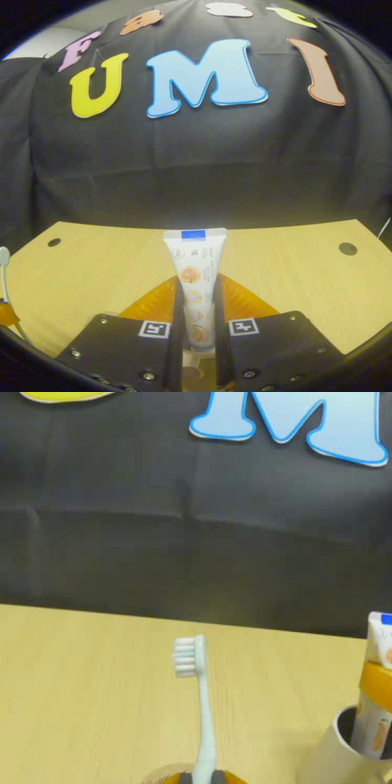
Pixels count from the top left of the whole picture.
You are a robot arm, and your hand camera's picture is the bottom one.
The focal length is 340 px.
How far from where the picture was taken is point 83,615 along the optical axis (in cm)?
64.3

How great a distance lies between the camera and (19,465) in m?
0.645

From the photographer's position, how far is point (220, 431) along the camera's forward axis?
25.45 inches

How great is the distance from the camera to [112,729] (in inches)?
14.32

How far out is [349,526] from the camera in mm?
712

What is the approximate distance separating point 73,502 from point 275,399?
1.655ft

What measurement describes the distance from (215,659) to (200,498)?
1.250ft

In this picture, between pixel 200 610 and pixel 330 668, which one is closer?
pixel 330 668

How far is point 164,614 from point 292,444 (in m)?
0.526

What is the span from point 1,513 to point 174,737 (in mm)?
670

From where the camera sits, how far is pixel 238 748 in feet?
1.177

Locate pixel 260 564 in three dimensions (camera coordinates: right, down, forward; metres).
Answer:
(0.143, -0.062, 0.739)

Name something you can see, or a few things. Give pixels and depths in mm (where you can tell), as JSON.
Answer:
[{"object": "toothpaste", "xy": [379, 658], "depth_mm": 236}, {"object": "light wooden desk", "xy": [3, 726], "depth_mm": 332}, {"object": "white cup", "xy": [328, 769], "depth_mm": 261}, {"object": "pale toothbrush", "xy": [201, 716]}, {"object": "cork coaster", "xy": [158, 774]}]

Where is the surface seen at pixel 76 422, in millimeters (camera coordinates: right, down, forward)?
(-255, -424, 625)

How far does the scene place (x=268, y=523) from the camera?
0.712 m

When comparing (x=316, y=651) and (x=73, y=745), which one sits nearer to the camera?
(x=73, y=745)

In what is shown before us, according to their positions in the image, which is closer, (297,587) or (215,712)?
(215,712)

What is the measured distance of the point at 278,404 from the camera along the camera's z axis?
61.9cm
